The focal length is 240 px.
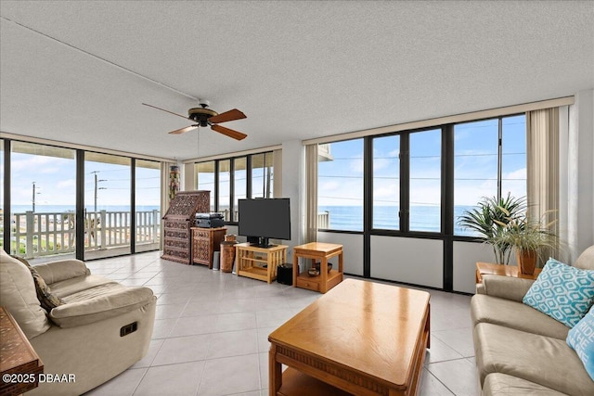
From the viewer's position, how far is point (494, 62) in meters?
1.98

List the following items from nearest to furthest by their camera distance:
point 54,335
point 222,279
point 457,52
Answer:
point 54,335, point 457,52, point 222,279

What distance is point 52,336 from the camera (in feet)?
4.66

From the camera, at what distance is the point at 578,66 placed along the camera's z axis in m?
2.03

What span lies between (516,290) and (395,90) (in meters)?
2.08

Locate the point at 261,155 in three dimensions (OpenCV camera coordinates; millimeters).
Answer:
(-774, -924, 5273)

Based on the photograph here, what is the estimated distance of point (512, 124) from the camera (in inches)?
120

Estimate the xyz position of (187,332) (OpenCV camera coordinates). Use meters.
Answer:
(-1.04, 1.27, 2.30)

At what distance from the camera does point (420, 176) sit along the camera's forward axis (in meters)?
3.59

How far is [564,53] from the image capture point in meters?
1.85

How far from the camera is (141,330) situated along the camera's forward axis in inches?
72.3

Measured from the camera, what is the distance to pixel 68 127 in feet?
12.1

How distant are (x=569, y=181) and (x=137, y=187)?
7580 mm

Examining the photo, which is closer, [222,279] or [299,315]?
[299,315]

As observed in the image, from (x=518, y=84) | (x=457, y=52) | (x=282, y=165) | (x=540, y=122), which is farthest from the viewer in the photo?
(x=282, y=165)

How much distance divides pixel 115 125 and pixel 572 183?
5.77 m

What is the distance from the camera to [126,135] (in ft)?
13.6

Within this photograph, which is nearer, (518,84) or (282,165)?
(518,84)

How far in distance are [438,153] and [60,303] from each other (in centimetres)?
424

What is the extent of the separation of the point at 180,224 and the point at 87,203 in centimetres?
199

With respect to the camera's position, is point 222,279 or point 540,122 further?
point 222,279

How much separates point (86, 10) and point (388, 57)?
6.63 feet

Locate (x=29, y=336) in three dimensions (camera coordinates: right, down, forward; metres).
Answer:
(-1.46, 0.75, 1.33)
